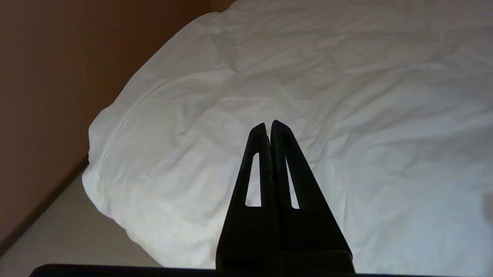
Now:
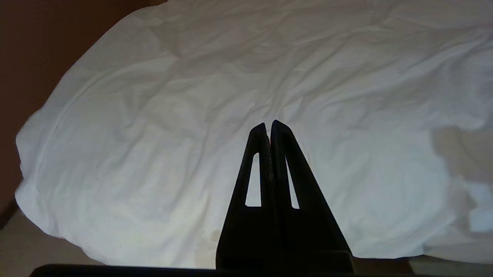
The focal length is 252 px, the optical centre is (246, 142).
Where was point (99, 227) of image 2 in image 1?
[145, 217]
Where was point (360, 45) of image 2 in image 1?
[417, 85]
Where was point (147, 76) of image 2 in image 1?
[204, 88]
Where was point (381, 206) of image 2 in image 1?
[414, 256]
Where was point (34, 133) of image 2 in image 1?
[103, 125]
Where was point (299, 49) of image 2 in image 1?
[352, 79]
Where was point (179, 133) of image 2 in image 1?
[227, 148]
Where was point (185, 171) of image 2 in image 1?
[228, 186]
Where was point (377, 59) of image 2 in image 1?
[434, 103]
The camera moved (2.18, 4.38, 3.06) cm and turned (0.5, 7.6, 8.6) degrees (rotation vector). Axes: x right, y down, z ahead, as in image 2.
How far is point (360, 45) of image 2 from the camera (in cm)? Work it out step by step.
In image 1: (417, 85)
Lens distortion: small
With the camera's turn undone = (417, 85) rotated by (-0.5, -7.6, -8.6) degrees = (363, 71)
Shift in y = 71 - 45 = 26 px
Pixels from centre = 71 - 142 = -71 px
Depth = (focal length · move down - pixels from centre · move ahead) / shift = (252 · 4.38 - (-71) · 3.06) / 26 = (1103.76 - (-217.26)) / 26 = 1321.02 / 26 = 50.8 cm
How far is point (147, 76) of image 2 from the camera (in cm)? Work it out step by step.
In image 1: (204, 88)
Lens distortion: small
With the camera's turn undone = (204, 88) rotated by (-0.5, -7.6, -8.6) degrees = (161, 98)
Shift in y = 98 - 76 = 22 px
Pixels from centre = 98 - 142 = -44 px
Depth = (focal length · move down - pixels from centre · move ahead) / shift = (252 · 4.38 - (-44) · 3.06) / 22 = (1103.76 - (-134.64)) / 22 = 1238.4 / 22 = 56.3 cm
